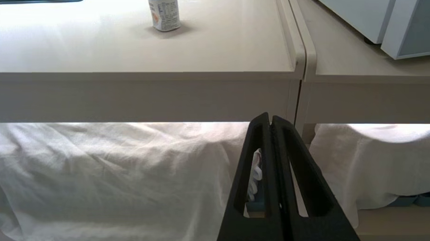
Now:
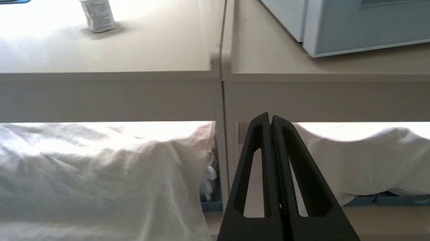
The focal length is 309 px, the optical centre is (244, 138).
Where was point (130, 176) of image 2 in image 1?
[178, 176]
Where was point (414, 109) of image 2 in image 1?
out of view
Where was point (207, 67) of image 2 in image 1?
[291, 68]
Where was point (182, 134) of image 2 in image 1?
[232, 134]
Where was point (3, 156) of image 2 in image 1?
[48, 155]
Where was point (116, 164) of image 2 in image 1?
[164, 164]
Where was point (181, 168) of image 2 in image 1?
[229, 168]
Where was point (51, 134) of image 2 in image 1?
[95, 133]
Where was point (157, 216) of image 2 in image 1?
[204, 216]
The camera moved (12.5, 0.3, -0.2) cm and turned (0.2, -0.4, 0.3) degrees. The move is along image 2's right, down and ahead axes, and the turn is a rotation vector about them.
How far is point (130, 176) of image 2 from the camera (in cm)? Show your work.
Same point in image 1: (178, 176)
Lens distortion: small
With the camera's turn undone = (178, 176) rotated by (-0.2, 0.4, -0.3) degrees = (180, 177)
Disparity in x = 180 − 130 = 50 px
Pixels from centre = 180 − 244 = -64 px
Depth = (focal length × move right − pixels from centre × move ahead) ÷ disparity = (309 × 12.5 − (-64) × (-0.2)) ÷ 50 = (3862.5 − 12.8) ÷ 50 = 3849.7 ÷ 50 = 77.0 cm
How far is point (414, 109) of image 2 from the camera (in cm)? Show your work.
Same point in image 1: out of view, so can't triangulate
Depth ≈ 50.8 cm
